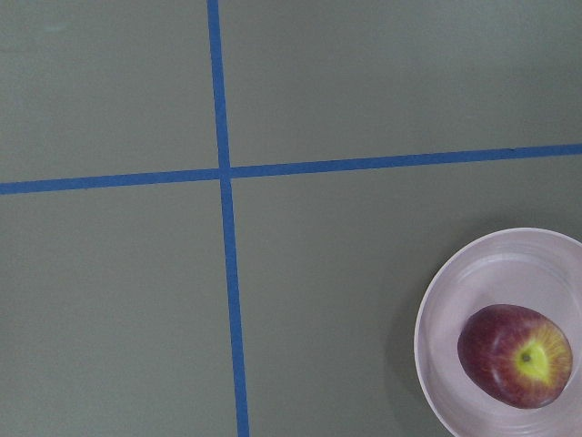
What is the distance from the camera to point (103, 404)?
366 millimetres

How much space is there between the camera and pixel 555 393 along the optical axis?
31.0 centimetres

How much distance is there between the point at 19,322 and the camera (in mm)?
366

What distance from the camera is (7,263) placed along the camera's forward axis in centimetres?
36.8

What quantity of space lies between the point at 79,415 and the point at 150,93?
0.951 ft

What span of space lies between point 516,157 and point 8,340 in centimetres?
48.6

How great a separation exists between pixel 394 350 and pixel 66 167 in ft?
1.099

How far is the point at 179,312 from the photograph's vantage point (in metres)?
0.373

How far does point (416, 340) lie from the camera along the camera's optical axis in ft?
1.168

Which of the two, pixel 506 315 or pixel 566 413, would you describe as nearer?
pixel 506 315

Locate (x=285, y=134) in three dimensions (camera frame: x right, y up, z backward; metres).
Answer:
(-0.005, 0.078, -0.384)

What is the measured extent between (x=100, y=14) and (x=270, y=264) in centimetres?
27.4

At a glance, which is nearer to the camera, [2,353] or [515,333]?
[515,333]

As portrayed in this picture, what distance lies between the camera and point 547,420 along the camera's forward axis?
37.1 centimetres

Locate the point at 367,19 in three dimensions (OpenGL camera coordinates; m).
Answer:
(0.072, 0.187, -0.393)

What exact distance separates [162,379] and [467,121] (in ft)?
1.186

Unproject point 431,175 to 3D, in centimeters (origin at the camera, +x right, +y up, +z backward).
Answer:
(12.9, 4.1, -38.9)

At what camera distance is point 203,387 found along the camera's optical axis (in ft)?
1.217

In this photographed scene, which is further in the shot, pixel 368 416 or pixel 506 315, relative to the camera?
pixel 368 416

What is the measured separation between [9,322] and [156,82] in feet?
0.811

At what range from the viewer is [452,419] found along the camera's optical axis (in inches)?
14.24
